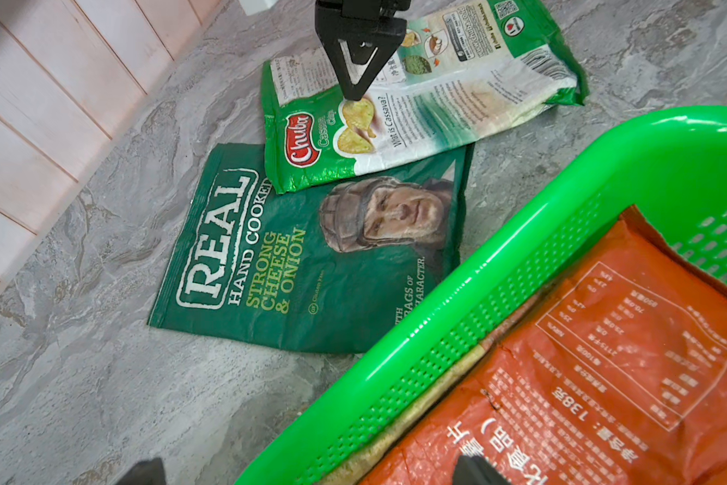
(1) Which way, left or right, should the dark green bag @ (305, 270) be dragged across the image to reach the orange-red chip bag @ (650, 408)? Format: JSON
Solution: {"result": "right"}
(2) The dark green bag @ (305, 270) is the goal; which way does the orange-red chip bag @ (650, 408) move relative to the camera: farther or closer? Format: JSON
Solution: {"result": "farther"}
(3) Tell me whether the orange-red chip bag @ (650, 408) needs to go down or up in the image to reach the dark green bag @ (305, 270). Format: JSON
Solution: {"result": "up"}
